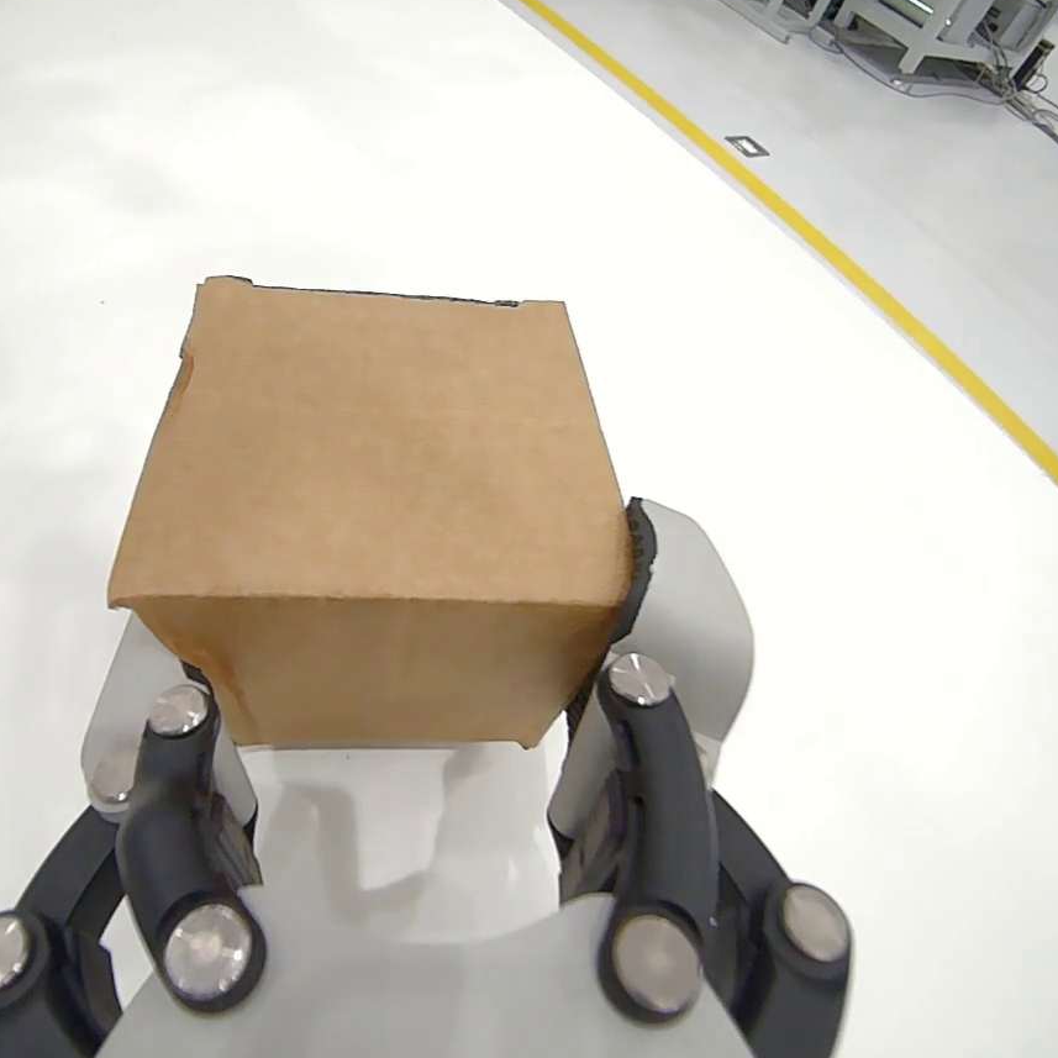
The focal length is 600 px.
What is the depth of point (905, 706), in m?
0.20
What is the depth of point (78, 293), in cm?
23.8
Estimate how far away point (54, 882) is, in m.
0.08
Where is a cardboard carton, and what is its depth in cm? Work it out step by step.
Pixel: (368, 479)
Edge pixels: (133, 504), (629, 539)
Size in the image = √((629 - 133)² + (539 - 504)²) = 497 px
Real size ≈ 8.0 cm
Depth = focal length × real size / size in the image = 600 × 8.0 / 497 = 9.7 cm
